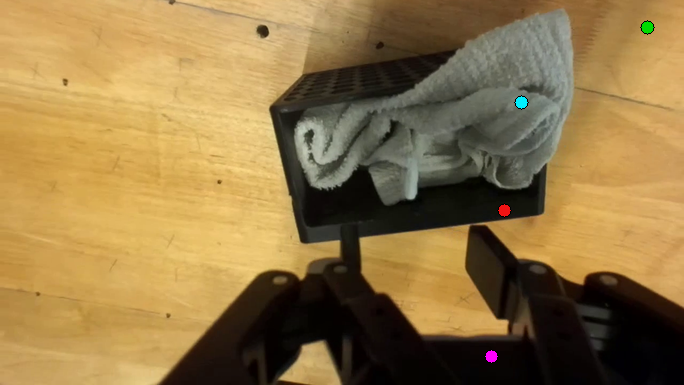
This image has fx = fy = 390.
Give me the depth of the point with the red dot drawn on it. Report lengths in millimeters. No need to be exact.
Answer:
212 millimeters.
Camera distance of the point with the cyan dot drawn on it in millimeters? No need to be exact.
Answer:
164 millimeters.
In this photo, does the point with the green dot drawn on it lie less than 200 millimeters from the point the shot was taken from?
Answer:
No.
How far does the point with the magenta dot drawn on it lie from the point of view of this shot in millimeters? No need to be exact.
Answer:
90 millimeters.
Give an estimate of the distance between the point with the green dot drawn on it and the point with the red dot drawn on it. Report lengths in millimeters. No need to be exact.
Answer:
208 millimeters.
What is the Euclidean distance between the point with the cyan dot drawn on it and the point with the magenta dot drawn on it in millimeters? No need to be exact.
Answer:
113 millimeters.
